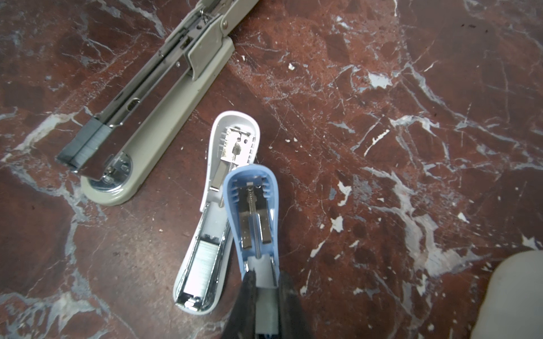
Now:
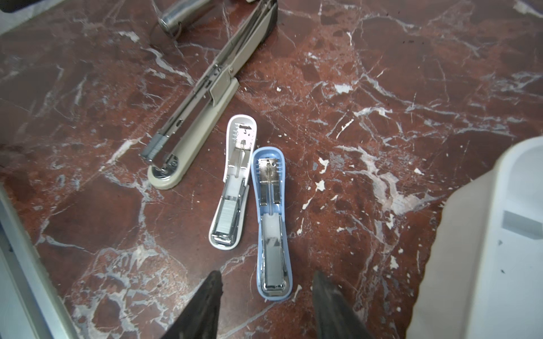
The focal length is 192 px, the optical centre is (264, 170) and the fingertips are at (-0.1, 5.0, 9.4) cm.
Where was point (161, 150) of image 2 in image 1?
[99, 151]
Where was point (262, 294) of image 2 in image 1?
out of view
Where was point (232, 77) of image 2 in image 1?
[225, 36]
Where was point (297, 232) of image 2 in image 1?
[301, 291]
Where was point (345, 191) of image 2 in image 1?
[369, 236]
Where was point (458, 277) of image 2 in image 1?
out of view
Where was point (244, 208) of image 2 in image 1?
[228, 250]
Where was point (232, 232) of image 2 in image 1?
[208, 290]
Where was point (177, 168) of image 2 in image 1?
[130, 175]
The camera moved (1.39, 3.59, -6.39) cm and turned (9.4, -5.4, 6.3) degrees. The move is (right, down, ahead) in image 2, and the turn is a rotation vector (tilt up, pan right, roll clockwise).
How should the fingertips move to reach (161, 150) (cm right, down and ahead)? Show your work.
Match in image 1: (99, 151)
Lens distortion: small
With the camera's turn undone = (99, 151) rotated by (-9.4, 5.4, -6.3) degrees = (128, 199)
Parallax in y = 199 − 150 = 49 px
Pixels from centre = 199 − 170 = 29 px
Depth = (focal length × move down − pixels from centre × move ahead) ÷ parallax = (192 × 3.59 − 29 × (-6.39)) ÷ 49 = (689.28 − (-185.31)) ÷ 49 = 874.59 ÷ 49 = 17.8 cm
Right of the camera = (x − centre x) × depth ÷ focal length = (161 − 264) × 17.8 ÷ 192 = -9.5 cm
Down from the camera = (y − centre y) × depth ÷ focal length = (150 − 170) × 17.8 ÷ 192 = -1.9 cm
From the fingertips = (right, down, depth) − fingertips = (-9.5, -1.9, 17.8) − (-0.1, 5.0, 9.4) = (-9.4, -6.9, 8.4) cm
Between the fingers? no
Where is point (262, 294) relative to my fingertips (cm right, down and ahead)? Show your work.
Match in image 1: out of view, so can't triangulate
Depth by eye ≈ 14.8 cm
Right of the camera ≈ -0.1 cm
Down from the camera ≈ 8.9 cm
From the fingertips = (right, down, depth) − fingertips = (-0.1, 8.9, 14.8) − (-0.1, 5.0, 9.4) = (0.0, 3.9, 5.4) cm
Between the fingers? no
